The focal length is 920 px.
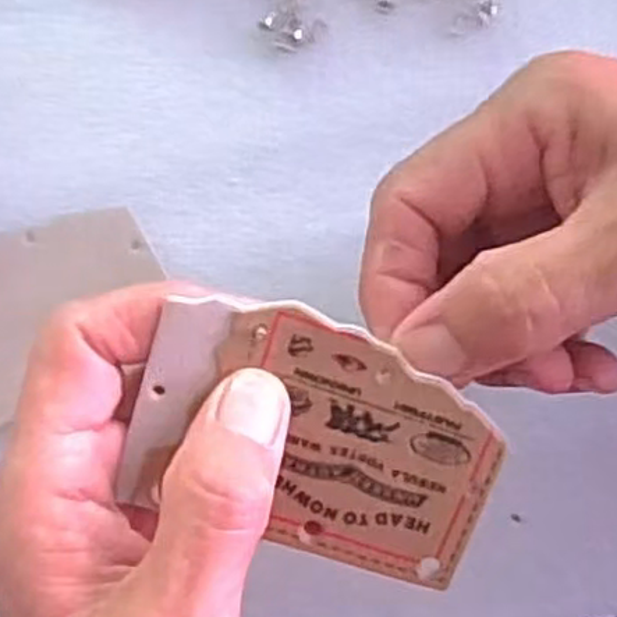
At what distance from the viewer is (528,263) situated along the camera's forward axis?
0.643ft

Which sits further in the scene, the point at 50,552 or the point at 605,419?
the point at 605,419

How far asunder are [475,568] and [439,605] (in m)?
0.016

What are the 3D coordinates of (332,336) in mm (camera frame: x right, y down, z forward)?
(5, 7, 208)

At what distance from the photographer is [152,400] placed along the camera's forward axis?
208mm

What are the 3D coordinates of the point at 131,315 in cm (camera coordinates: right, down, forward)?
(-3.9, 0.2, 20.3)

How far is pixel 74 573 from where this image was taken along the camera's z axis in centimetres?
18.7

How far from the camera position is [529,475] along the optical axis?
28.2 centimetres

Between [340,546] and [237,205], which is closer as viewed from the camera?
[340,546]

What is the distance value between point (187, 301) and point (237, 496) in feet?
0.149

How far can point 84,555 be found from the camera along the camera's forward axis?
0.189m

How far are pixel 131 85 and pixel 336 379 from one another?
0.475 ft

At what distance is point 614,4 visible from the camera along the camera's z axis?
29.8 cm

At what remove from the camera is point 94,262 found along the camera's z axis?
0.974 ft

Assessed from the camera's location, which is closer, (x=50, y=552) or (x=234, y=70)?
(x=50, y=552)

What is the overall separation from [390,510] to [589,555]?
0.325 ft

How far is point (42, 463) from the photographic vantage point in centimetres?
19.1

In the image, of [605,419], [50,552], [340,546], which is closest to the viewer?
[50,552]

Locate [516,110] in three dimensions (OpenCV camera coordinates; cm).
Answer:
(4.6, -4.3, 21.3)

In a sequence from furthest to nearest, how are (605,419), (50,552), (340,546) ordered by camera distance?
(605,419) → (340,546) → (50,552)

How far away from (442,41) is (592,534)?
6.29 inches

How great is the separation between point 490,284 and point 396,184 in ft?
0.128

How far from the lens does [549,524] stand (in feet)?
0.923
